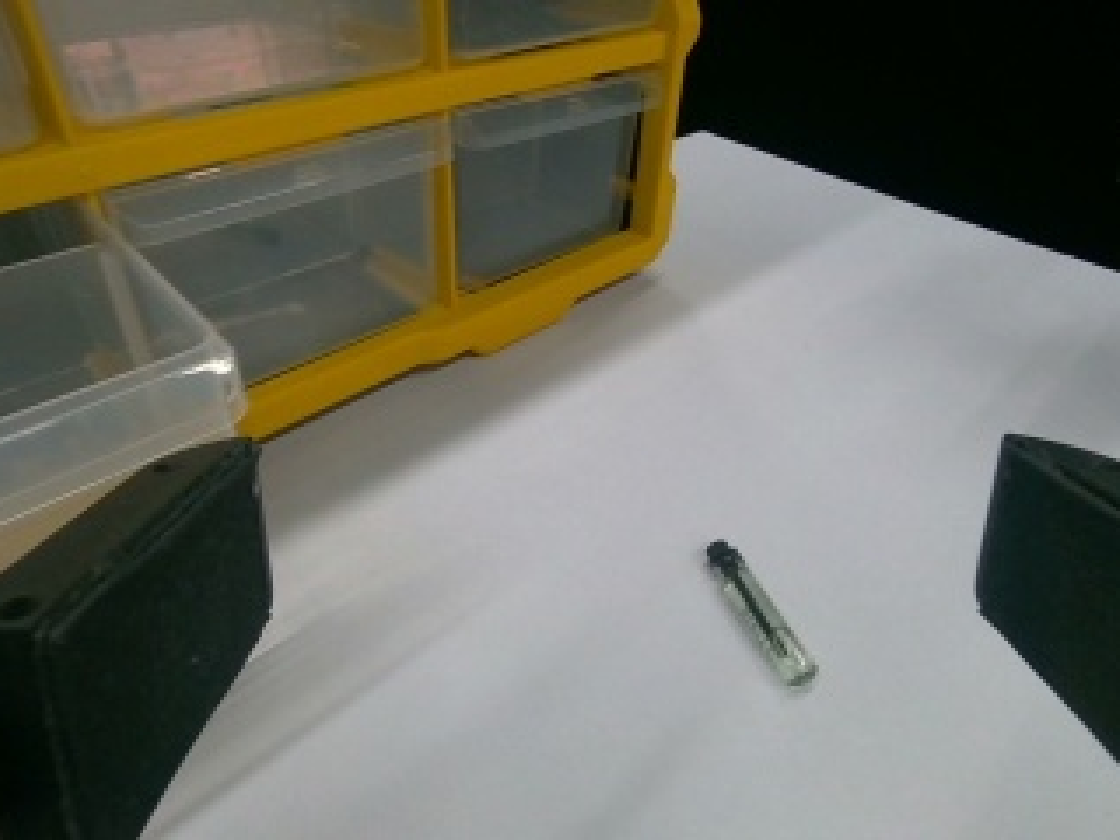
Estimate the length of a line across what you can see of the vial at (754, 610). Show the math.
True span ≈ 5.0 cm
Opposite edges: (712, 548), (803, 681)
Span in the image = √((803 − 712)² + (681 − 548)²) = 161 px
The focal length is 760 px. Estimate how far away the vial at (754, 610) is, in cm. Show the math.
Depth = focal length × true span / span in the image = 760 × 5.0 / 161 = 23.6 cm
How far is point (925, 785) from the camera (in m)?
0.20
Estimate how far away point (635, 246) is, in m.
0.38
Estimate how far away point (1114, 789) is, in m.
0.20
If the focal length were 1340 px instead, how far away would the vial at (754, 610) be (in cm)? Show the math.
Depth = focal length × true span / span in the image = 1340 × 5.0 / 161 = 41.6 cm
